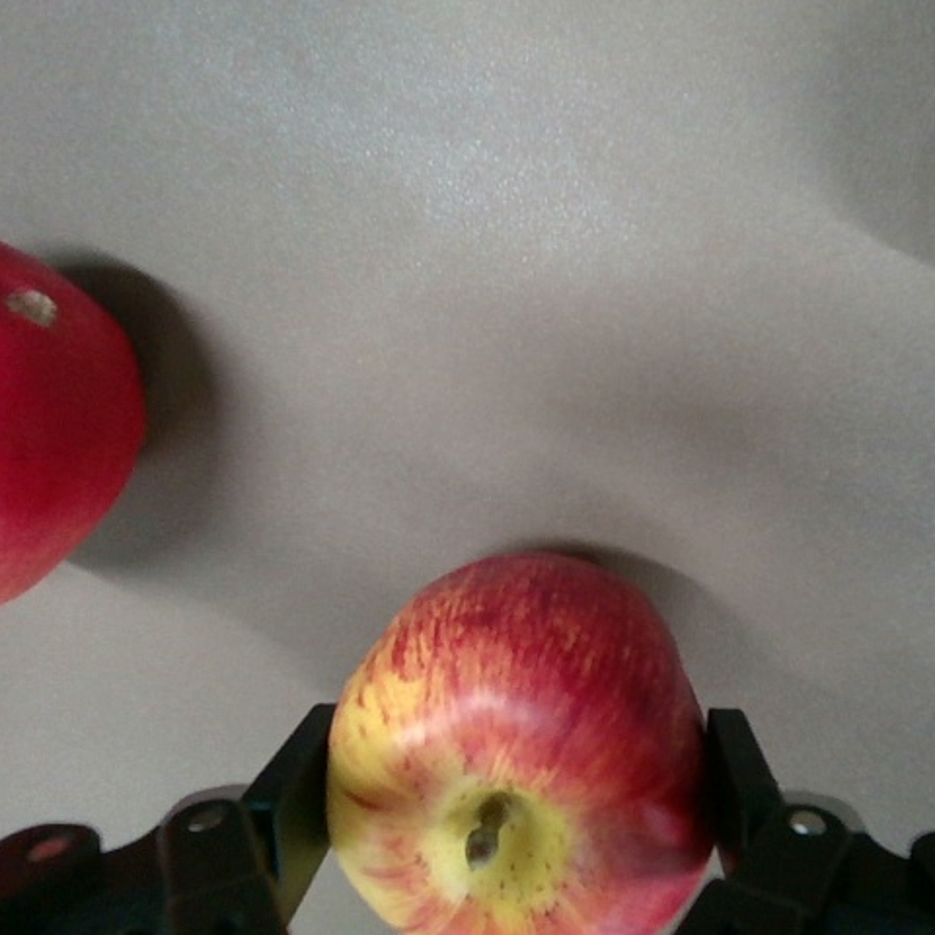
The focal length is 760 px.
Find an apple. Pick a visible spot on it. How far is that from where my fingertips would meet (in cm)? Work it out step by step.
Where the fingertips would meet: at (527, 761), depth ≈ 16.4 cm
Apple: at (515, 760), depth ≈ 12.1 cm
Forward = object depth - fingertip depth = 12.1 - 16.4 = -4.3 cm
Right of the fingertips ≈ 0.1 cm
Down from the fingertips ≈ -1.7 cm
Distance = √(forward² + right² + down²) = √((-4.3)² + 0.1² + (-1.7)²) = 4.6 cm
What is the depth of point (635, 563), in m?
0.178
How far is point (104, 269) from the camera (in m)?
0.174
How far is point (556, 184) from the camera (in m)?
0.159
